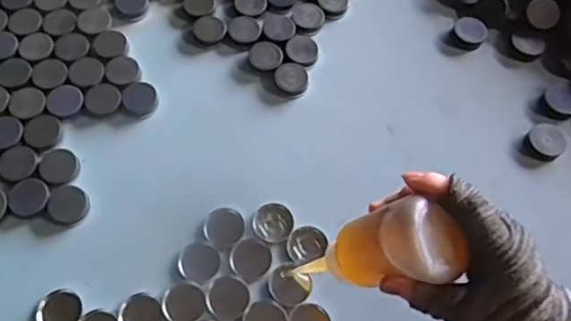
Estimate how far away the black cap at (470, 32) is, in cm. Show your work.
Endpoints: (447, 34), (488, 33)
Physical size ≈ 4.2 cm
Apparent size = sqrt((488 - 447)^2 + (34 - 33)^2) = 41 px
Focal length ≈ 590 px
Depth = focal length * physical size / apparent size = 590 * 4.2 / 41 = 60.4 cm
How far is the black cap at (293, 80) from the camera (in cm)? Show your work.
Endpoints: (273, 80), (309, 80)
Physical size ≈ 3.4 cm
Apparent size = 309 - 273 = 36 px
Depth = focal length * physical size / apparent size = 590 * 3.4 / 36 = 55.7 cm
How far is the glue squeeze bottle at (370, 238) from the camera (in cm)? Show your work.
Endpoints: (289, 272), (469, 263)
Physical size ≈ 12.0 cm
Apparent size = sqrt((469 - 289)^2 + (272 - 263)^2) = 180 px
Depth = focal length * physical size / apparent size = 590 * 12.0 / 180 = 39.3 cm
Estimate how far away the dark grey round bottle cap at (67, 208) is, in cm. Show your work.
Endpoints: (46, 206), (90, 206)
Physical size ≈ 3.8 cm
Apparent size = 90 - 46 = 44 px
Depth = focal length * physical size / apparent size = 590 * 3.8 / 44 = 51.0 cm
